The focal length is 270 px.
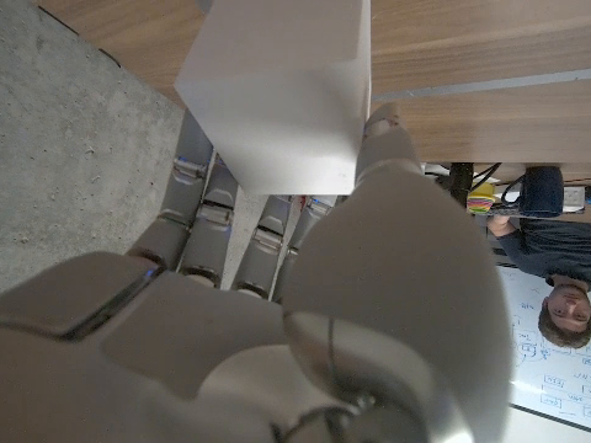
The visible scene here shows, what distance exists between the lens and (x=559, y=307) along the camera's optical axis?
4.031ft

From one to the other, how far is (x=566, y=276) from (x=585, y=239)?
194 mm

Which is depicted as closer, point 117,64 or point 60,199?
point 60,199

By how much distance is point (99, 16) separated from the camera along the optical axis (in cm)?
33.7

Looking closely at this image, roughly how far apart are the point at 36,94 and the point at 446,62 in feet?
1.626

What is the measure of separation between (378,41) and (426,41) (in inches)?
2.00

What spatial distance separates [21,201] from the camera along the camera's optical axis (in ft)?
1.114

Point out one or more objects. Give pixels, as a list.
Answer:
- white cube (280,86)

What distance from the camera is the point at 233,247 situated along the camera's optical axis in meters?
0.754

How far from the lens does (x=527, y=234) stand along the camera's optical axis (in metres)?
1.409

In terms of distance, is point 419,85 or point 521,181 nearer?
point 419,85

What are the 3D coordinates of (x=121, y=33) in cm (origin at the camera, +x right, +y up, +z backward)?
(-22.6, 22.5, -36.3)

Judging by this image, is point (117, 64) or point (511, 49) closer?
point (511, 49)

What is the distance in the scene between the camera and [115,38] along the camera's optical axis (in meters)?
0.372

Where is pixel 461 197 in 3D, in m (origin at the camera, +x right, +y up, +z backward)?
(0.372, 0.049, -0.611)

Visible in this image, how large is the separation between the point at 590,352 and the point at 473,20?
2088 mm

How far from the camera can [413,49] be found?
1.035 ft

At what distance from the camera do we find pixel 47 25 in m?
0.346
